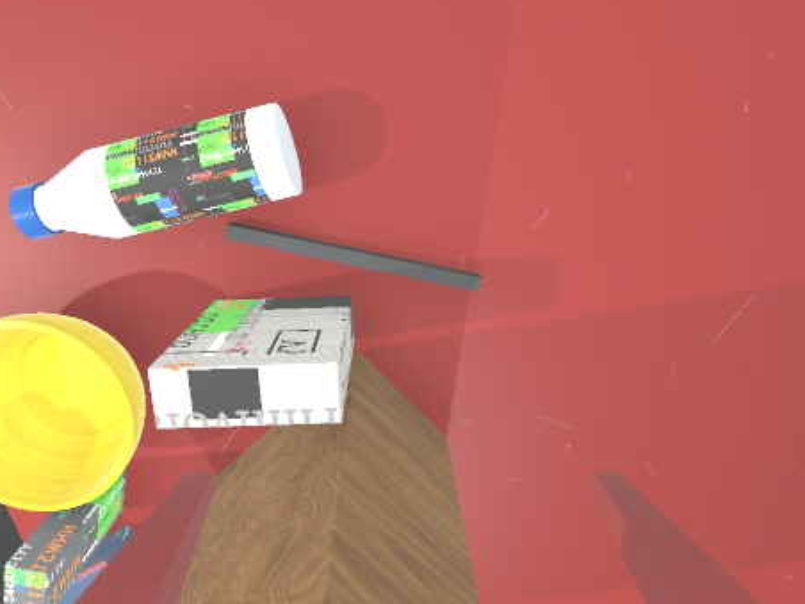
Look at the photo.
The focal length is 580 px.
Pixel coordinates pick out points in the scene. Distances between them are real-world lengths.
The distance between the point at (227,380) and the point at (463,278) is 157 millimetres.
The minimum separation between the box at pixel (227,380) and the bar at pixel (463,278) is 21 millimetres.
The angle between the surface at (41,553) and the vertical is 0°.
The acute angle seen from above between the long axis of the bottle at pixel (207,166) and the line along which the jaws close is 14°.
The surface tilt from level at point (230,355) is 90°.
